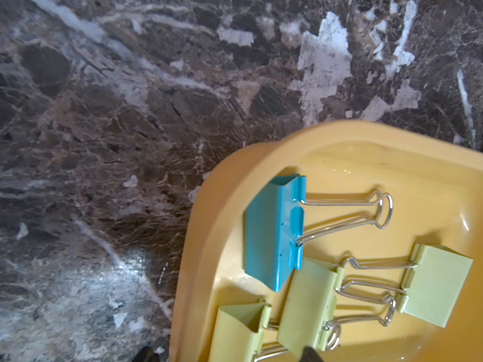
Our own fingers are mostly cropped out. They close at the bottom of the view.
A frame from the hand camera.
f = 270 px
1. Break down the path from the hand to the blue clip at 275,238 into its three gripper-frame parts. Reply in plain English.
I can touch the blue clip at 275,238 with my fingertips by moving 2.2 cm right, 1.5 cm up and 4.9 cm forward.
